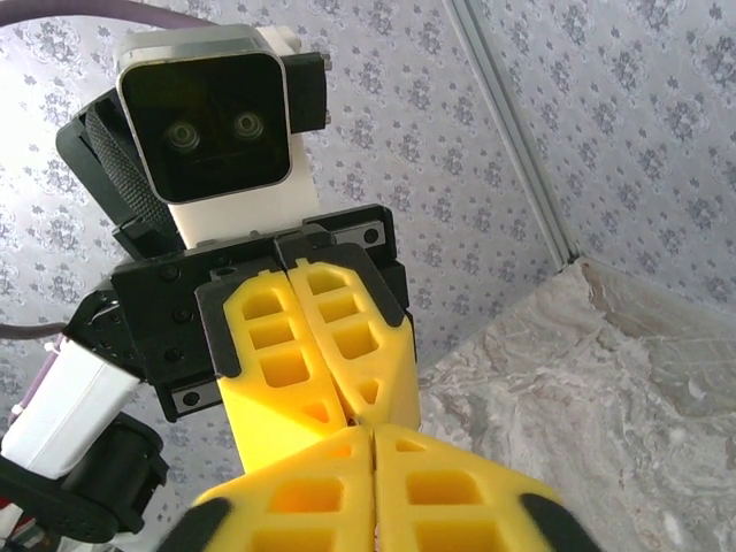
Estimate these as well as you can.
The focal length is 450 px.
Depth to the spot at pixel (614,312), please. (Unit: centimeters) The camera is 73 centimeters from the spot at pixel (614,312).
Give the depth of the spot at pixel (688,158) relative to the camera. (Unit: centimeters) That's 53 centimeters.
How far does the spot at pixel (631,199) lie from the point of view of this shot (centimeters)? About 66 centimeters.
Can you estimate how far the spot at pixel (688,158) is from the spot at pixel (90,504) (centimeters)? Roughly 72 centimeters in a straight line.
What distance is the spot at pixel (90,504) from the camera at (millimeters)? About 376 millimeters.
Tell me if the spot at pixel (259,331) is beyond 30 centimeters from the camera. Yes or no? No
